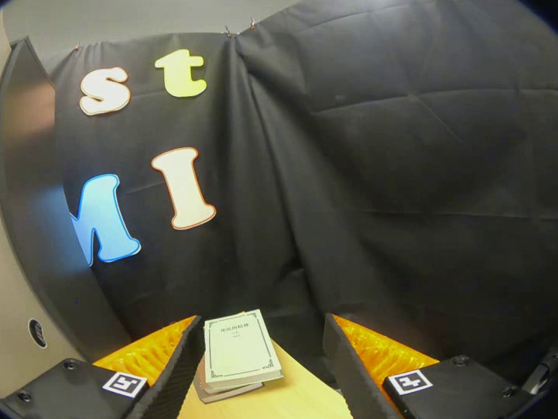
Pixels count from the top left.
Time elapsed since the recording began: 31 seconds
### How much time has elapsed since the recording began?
A total of 31 seconds has elapsed since the recording began.

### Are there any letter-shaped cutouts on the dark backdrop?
Yes, there are letter-shaped cutouts on the dark backdrop.

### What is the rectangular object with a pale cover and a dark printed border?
A book.

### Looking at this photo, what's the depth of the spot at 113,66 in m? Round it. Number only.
0.63

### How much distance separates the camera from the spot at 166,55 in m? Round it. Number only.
0.78

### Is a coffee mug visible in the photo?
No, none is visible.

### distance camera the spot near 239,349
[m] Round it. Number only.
0.51

